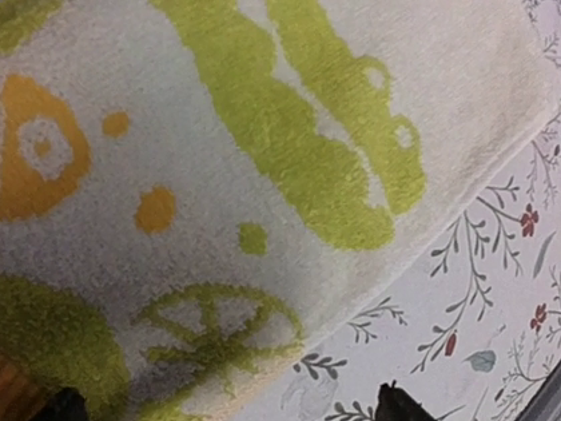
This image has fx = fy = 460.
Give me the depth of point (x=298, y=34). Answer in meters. 0.119 meters.
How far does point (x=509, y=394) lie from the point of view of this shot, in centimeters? 22.7 centimeters.
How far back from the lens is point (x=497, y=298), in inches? 8.0 inches.
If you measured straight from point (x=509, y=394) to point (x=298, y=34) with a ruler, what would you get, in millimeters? 227 millimeters.
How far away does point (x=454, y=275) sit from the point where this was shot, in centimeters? 18.3 centimeters.
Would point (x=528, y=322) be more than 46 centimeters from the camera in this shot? No.
